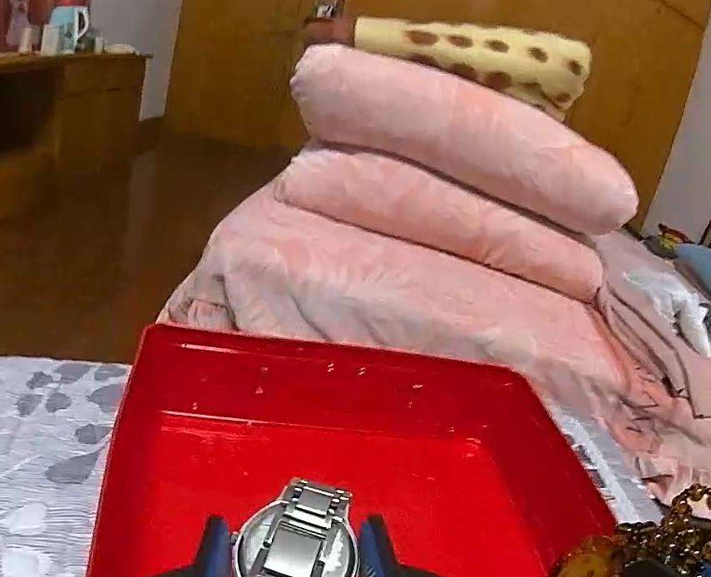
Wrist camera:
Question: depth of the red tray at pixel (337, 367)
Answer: 309 mm.

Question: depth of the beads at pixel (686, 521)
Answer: 131 mm.

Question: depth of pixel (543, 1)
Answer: 2734 mm.

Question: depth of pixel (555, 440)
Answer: 286 mm.

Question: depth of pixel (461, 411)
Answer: 344 mm.

